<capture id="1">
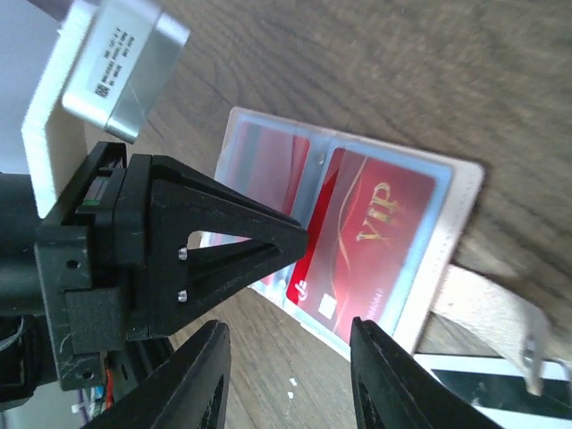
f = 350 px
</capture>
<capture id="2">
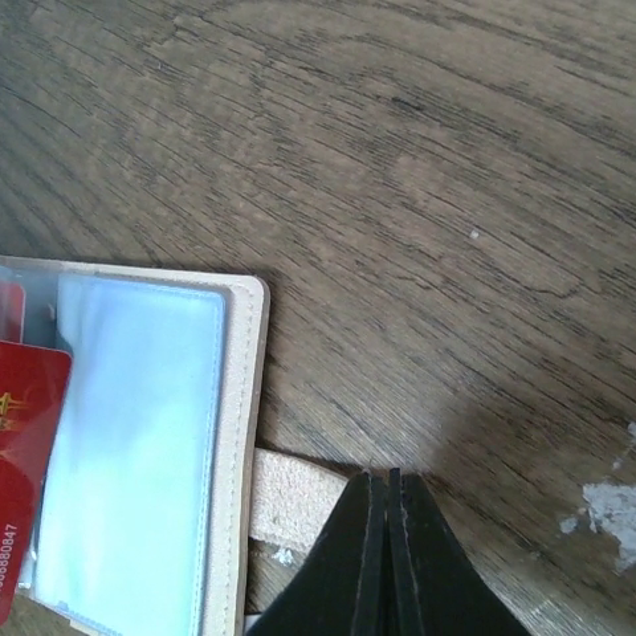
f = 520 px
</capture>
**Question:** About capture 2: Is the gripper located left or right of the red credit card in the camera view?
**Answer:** Right.

